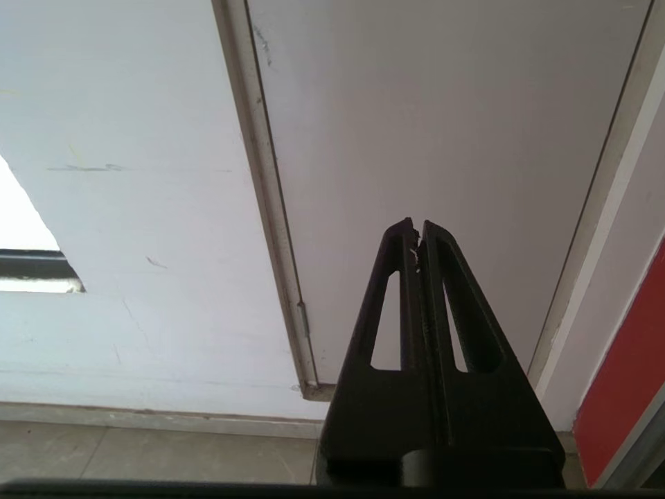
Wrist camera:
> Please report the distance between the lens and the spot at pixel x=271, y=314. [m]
The camera is 0.906 m from the spot at pixel x=271, y=314.
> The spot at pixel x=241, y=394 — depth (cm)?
The camera is 111.7 cm from the spot at pixel x=241, y=394.
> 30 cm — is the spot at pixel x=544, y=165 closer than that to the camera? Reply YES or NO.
NO
